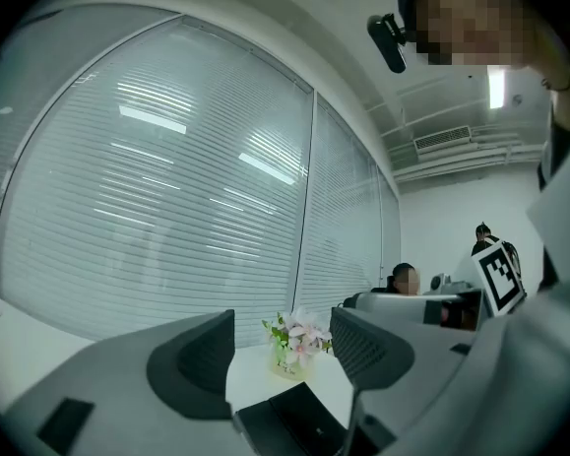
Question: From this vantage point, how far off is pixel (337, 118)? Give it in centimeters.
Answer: 109.3 centimeters

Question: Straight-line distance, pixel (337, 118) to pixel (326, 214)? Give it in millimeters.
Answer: 951 millimeters

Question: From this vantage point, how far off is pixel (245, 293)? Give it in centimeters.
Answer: 46.4 centimeters

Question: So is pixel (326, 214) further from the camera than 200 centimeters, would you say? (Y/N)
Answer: N

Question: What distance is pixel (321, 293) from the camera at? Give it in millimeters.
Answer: 660 millimeters

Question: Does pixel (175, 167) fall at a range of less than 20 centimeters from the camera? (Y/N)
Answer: N

